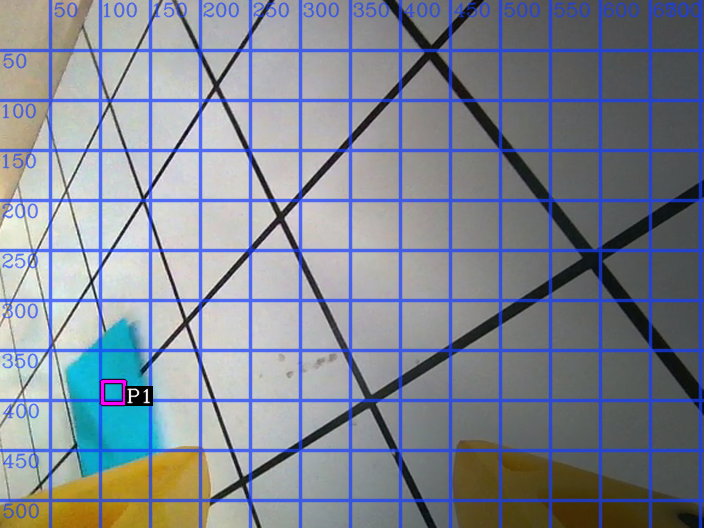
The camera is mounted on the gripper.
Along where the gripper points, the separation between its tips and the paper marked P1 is 8.2 inches.
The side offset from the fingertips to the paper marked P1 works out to 5.9 inches to the left.
